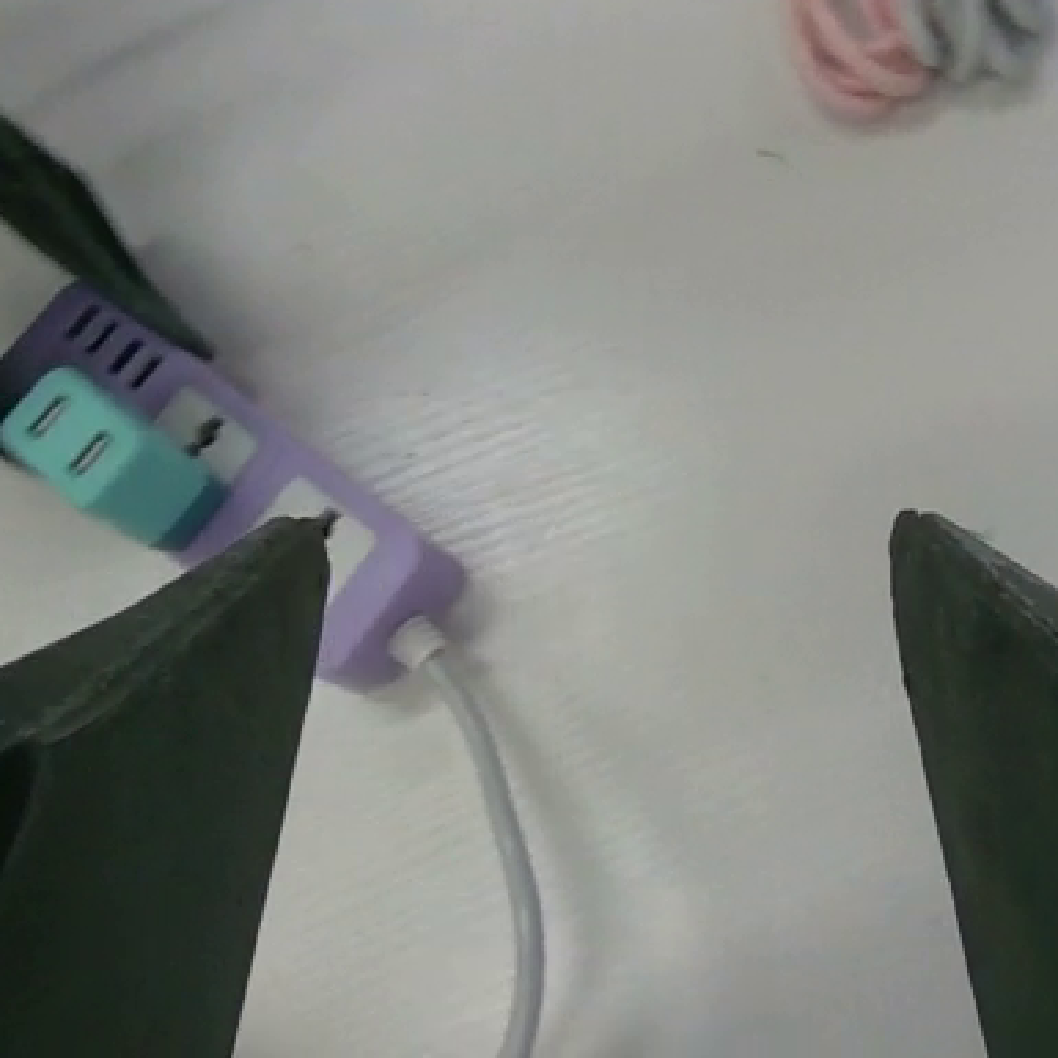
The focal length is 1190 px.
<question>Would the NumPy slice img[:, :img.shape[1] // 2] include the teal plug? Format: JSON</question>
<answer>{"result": "yes"}</answer>
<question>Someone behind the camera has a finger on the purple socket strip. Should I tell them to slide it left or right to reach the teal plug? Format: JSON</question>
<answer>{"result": "left"}</answer>
